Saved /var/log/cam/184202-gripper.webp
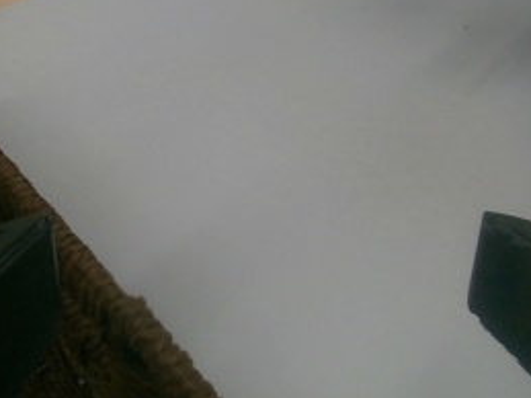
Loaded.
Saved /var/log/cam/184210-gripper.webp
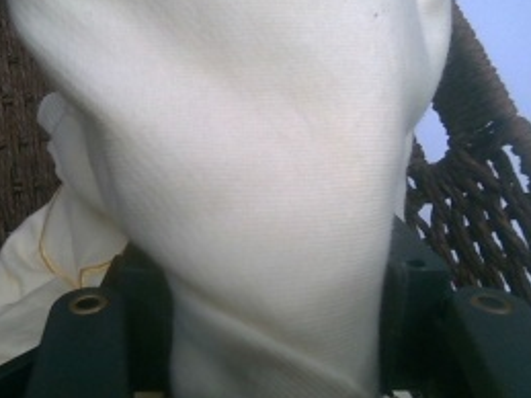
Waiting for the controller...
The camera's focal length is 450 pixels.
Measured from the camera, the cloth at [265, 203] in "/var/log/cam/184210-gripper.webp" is 0.07 m away.
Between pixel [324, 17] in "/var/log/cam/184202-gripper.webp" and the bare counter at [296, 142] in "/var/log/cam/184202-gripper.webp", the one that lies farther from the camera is pixel [324, 17] in "/var/log/cam/184202-gripper.webp".
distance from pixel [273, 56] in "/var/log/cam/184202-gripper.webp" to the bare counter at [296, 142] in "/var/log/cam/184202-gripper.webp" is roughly 0.10 m
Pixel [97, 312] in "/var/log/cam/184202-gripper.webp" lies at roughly 0.11 m from the camera.
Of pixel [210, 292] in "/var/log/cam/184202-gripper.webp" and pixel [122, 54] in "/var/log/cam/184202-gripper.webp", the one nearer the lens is pixel [210, 292] in "/var/log/cam/184202-gripper.webp".
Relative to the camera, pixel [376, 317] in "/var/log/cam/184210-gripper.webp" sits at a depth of 0.08 m.
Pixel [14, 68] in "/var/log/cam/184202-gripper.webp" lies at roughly 0.31 m from the camera.
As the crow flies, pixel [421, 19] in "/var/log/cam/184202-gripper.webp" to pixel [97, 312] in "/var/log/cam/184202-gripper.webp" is 0.44 m.
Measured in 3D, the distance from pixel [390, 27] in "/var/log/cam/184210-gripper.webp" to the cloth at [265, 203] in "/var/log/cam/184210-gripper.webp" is 0.03 m.
